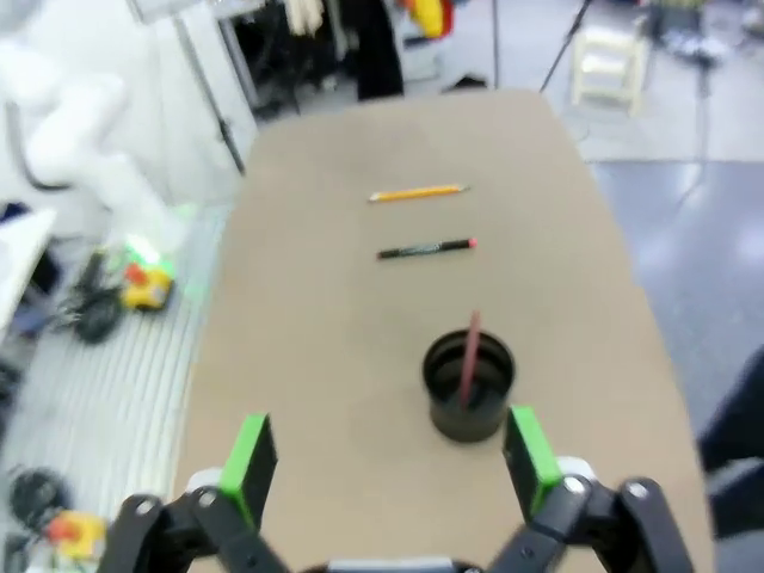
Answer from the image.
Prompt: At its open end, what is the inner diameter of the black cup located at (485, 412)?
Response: 0.075 m

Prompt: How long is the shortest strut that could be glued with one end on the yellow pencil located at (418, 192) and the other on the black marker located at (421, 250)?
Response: 0.106 m

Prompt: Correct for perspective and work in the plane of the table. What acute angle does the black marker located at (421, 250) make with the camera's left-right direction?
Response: 2°

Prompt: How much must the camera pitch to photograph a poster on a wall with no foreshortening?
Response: 52°

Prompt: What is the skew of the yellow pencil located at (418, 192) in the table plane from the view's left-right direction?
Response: 0°

